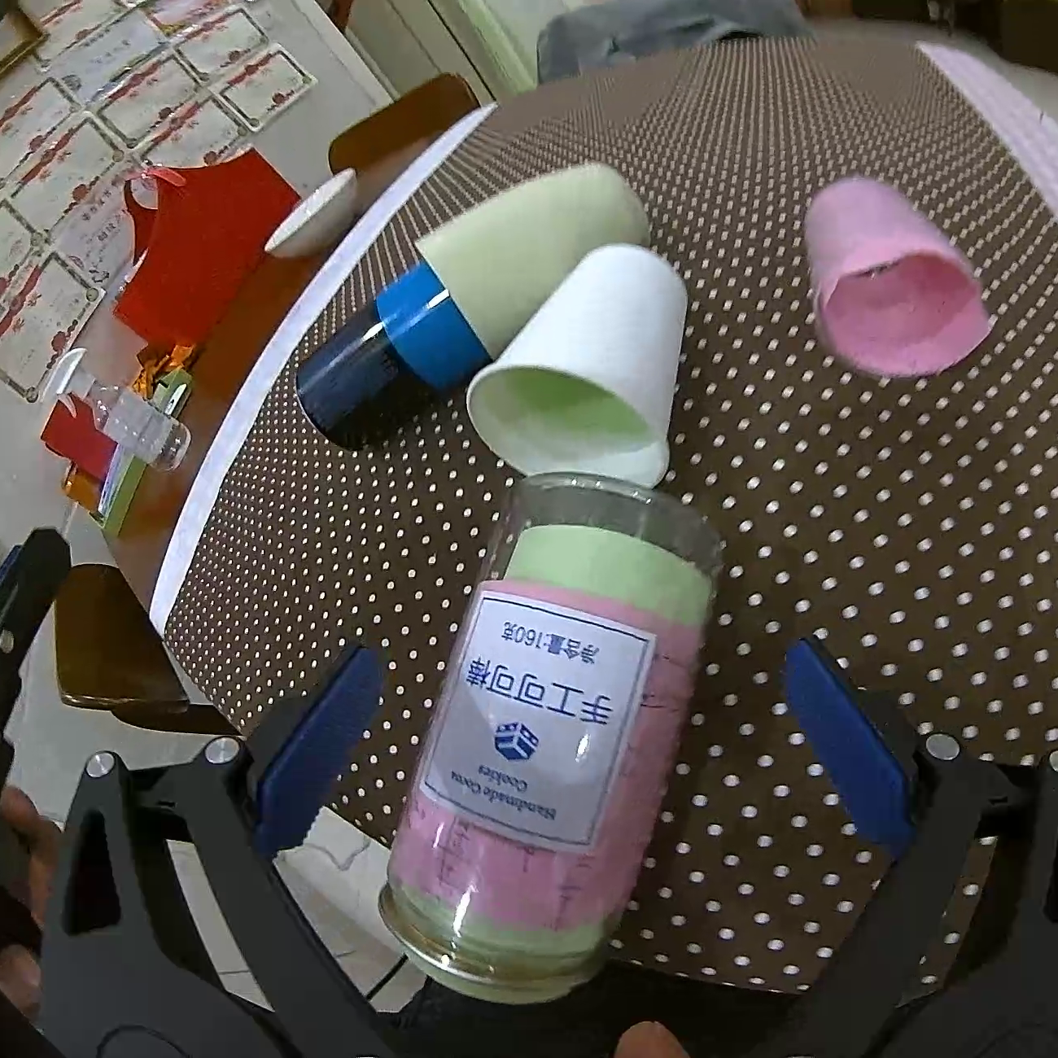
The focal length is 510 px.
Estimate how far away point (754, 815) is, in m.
0.124
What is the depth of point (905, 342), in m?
0.165
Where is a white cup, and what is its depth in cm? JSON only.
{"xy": [587, 367], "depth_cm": 14.4}
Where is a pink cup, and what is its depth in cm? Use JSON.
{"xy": [892, 286], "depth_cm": 16.3}
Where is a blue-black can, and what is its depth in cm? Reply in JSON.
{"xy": [387, 359], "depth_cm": 22.0}
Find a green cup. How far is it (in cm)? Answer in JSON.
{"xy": [534, 220], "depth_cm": 20.4}
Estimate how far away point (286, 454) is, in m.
0.325
